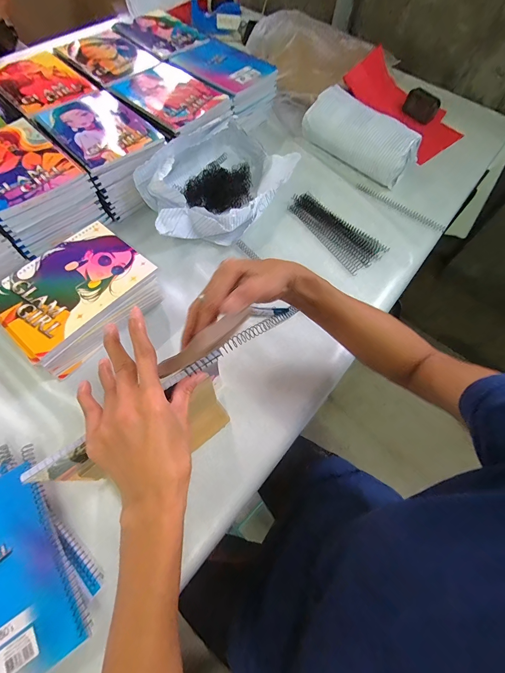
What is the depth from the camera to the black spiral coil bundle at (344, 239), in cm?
58.0
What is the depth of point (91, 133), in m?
0.518
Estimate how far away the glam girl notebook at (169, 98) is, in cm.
58.3
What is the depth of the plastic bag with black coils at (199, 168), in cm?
55.7
